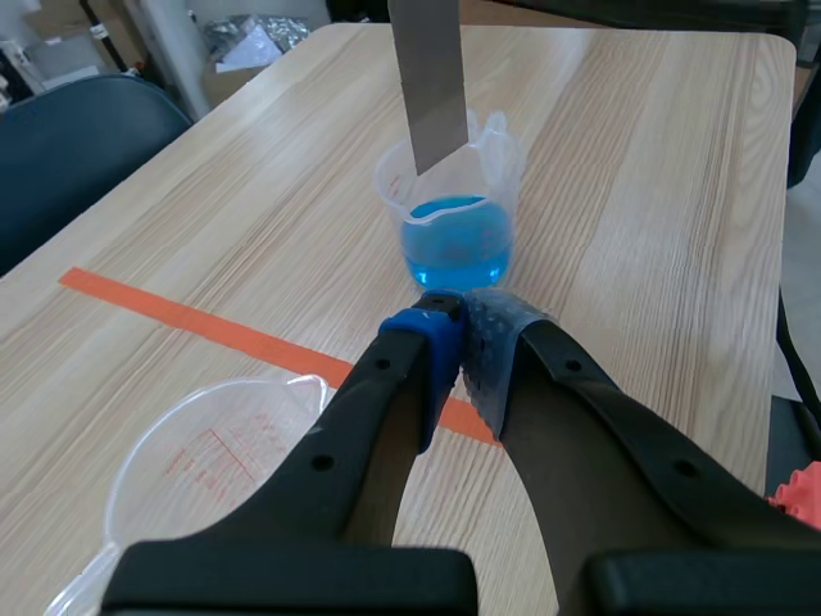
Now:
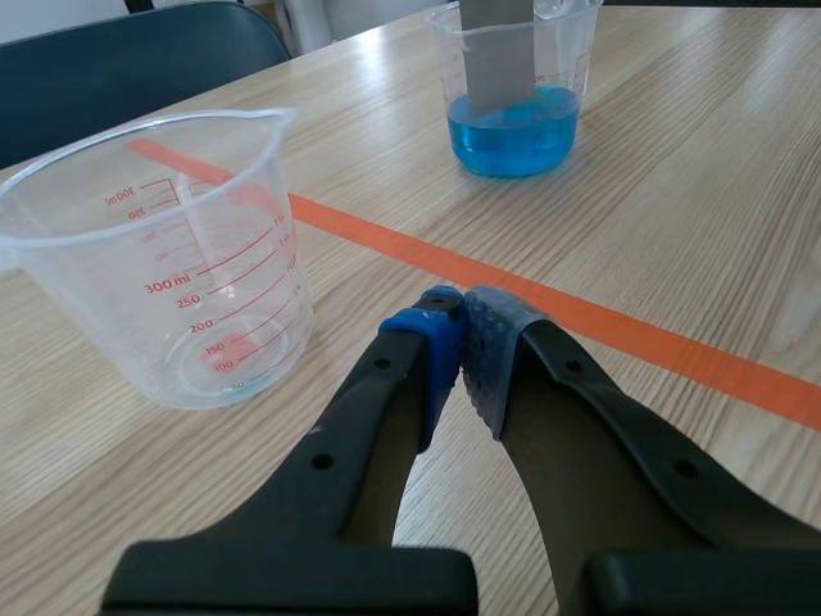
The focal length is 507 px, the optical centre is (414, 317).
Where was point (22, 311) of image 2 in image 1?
[67, 530]
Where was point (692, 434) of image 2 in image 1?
hidden
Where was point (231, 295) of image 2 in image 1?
hidden
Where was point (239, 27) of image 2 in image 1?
[131, 102]
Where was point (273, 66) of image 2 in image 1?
[178, 137]
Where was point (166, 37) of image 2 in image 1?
[57, 133]
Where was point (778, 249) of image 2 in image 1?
[686, 354]
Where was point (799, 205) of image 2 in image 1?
[694, 300]
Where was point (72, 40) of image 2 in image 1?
out of view
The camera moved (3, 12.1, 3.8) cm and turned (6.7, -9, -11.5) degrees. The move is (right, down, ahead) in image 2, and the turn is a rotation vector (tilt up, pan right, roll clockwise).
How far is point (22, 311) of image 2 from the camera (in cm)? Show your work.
Same point in image 1: (67, 530)
Lens distortion: small
With the camera's turn undone = (67, 530) rotated by (-6.7, 9, 11.5) degrees = (122, 515)
Parallax in y = 515 − 311 = 204 px
Pixels from centre = 515 − 317 = 198 px
Depth = (focal length × move down − pixels from centre × move ahead) / parallax = (507 × 12.1 − 198 × 3.8) / 204 = (6134.7 − 752.4) / 204 = 5382.3 / 204 = 26.4 cm
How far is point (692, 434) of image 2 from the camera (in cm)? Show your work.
Same point in image 1: hidden, so can't triangulate
Depth by eye ≈ 15.8 cm
